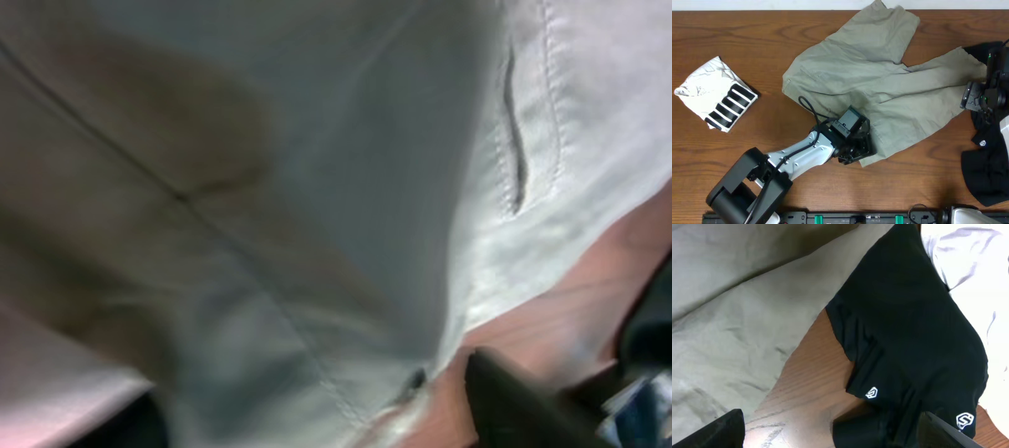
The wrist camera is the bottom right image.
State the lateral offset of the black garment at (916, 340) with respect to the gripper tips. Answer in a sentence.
To line the gripper up with the black garment at (916, 340), it needs to move 0.098 meters to the right.
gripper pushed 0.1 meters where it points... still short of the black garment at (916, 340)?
yes
